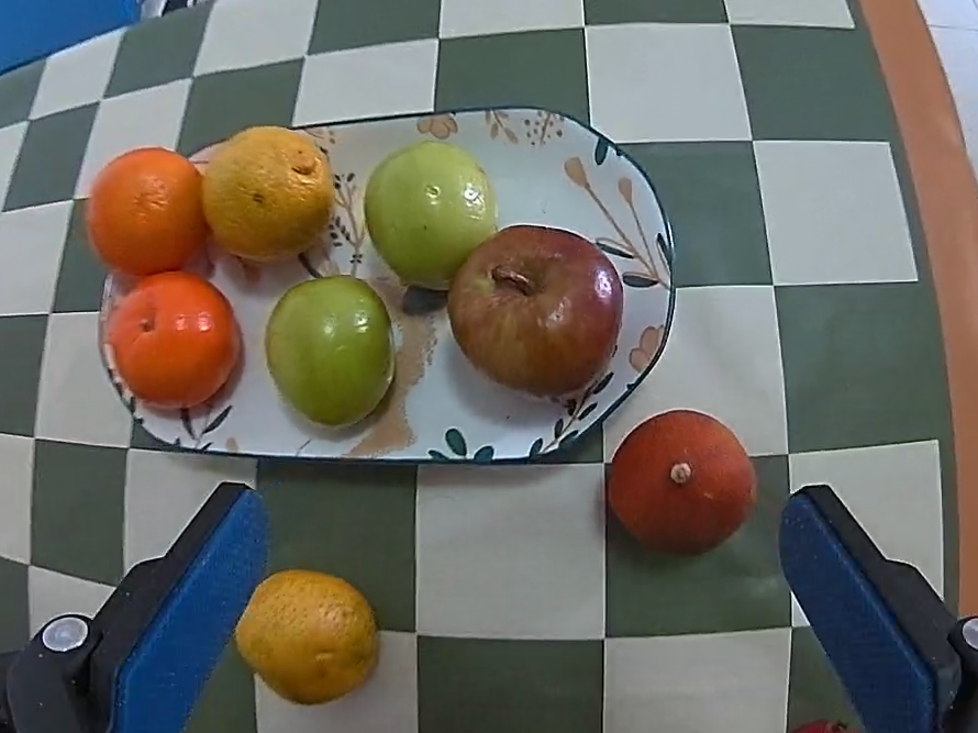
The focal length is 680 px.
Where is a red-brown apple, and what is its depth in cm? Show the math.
Position in the image: (535, 311)
Edges: (452, 281), (618, 336)
Span in pixels = √((618 - 452)² + (336 - 281)²) = 175 px
Real span ≈ 6.1 cm
Depth = focal length · real span / span in pixels = 680 · 6.1 / 175 = 23.7 cm
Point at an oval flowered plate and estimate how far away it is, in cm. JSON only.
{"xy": [582, 157], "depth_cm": 28.8}
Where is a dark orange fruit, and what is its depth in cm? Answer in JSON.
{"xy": [681, 481], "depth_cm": 21.4}
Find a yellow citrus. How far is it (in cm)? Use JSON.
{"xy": [266, 193], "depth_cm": 25.8}
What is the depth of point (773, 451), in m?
0.263
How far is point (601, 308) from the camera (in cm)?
23.2
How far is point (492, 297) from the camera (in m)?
0.231
